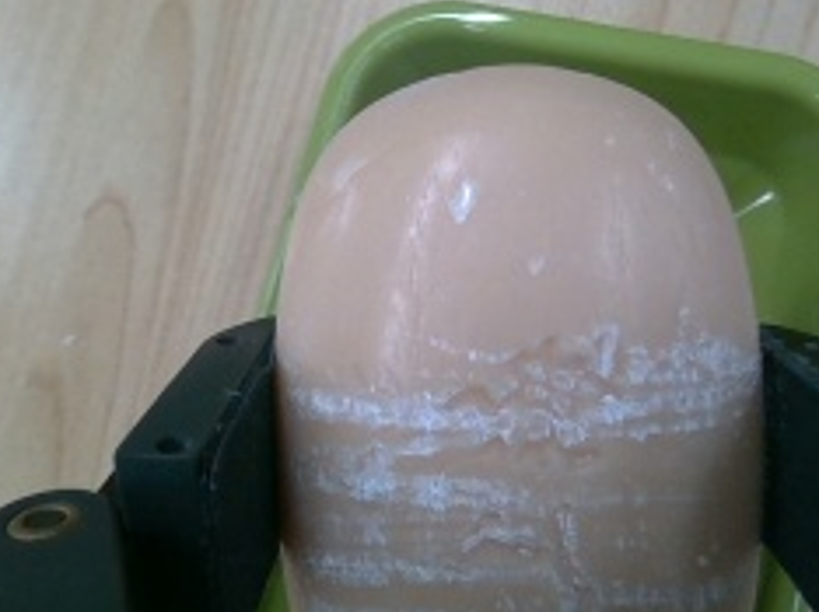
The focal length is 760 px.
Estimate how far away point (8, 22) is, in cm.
18.3
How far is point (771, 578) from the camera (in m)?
0.107
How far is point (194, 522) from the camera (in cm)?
6.7
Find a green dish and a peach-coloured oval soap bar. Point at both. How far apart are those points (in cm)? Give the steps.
Green dish: pixel (785, 127), depth ≈ 12.5 cm
Peach-coloured oval soap bar: pixel (523, 400), depth ≈ 7.0 cm
Offset across the image ≈ 6.5 cm
Depth offset = 12.5 - 7.0 = 5.5 cm
Straight-line distance = √(offset across the image² + depth offset²) = √(6.5² + 5.5²) = 8.5 cm
